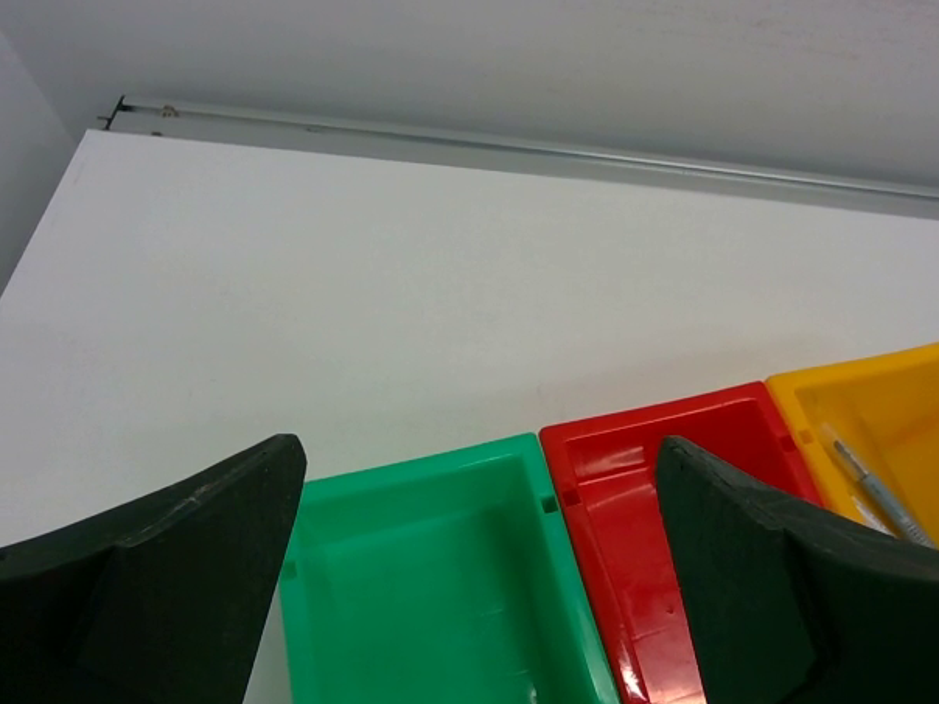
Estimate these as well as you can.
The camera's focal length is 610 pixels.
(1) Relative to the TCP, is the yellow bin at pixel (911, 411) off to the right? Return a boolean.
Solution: True
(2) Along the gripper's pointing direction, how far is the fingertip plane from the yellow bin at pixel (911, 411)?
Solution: The fingertips would come level with the yellow bin at pixel (911, 411) after a forward move of 0.123 meters.
